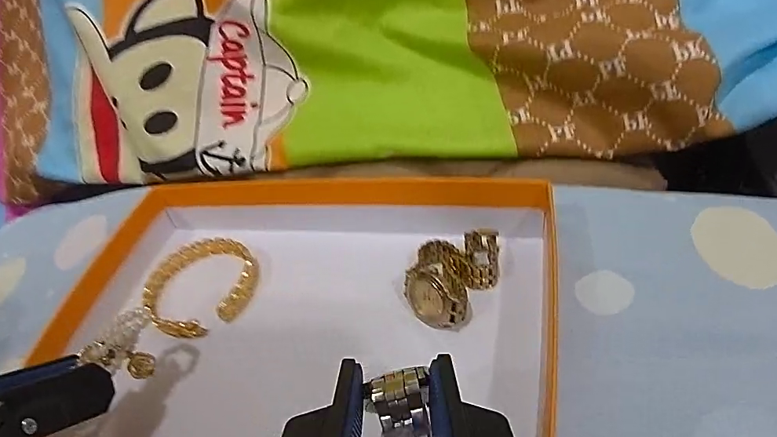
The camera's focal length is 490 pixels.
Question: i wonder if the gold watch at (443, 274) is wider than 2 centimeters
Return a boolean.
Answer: True

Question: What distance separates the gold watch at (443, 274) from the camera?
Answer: Roughly 18.5 centimeters.

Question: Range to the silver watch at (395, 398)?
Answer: Roughly 11.9 centimeters.

